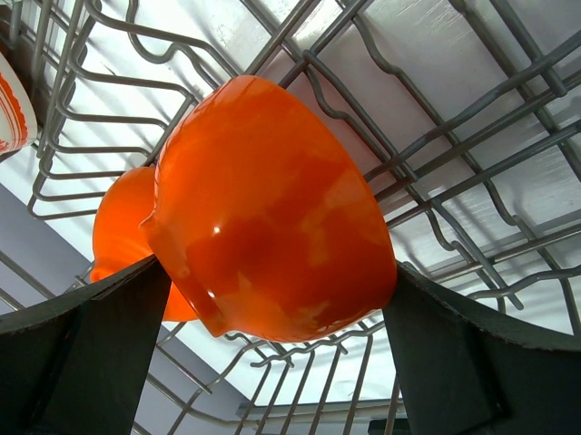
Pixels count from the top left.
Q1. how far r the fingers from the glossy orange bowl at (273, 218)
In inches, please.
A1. I'd put it at 2.0 in.

